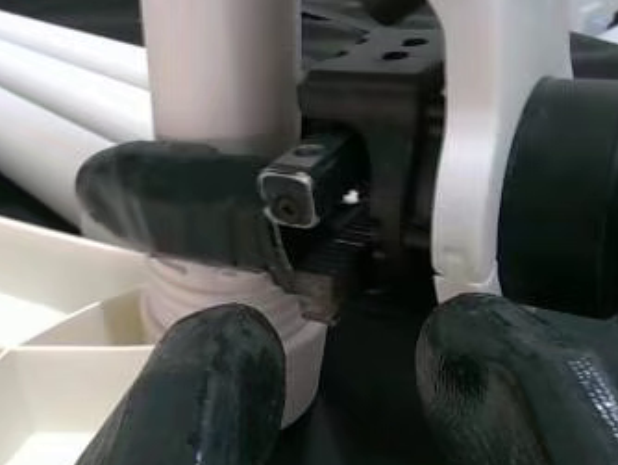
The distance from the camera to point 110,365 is 203 millimeters.
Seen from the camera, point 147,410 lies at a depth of 68 millimeters.
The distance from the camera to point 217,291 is 189 millimeters.
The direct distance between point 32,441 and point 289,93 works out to 111 millimeters.
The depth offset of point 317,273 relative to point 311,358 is -64 millimeters.
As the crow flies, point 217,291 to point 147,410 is 121 millimeters.
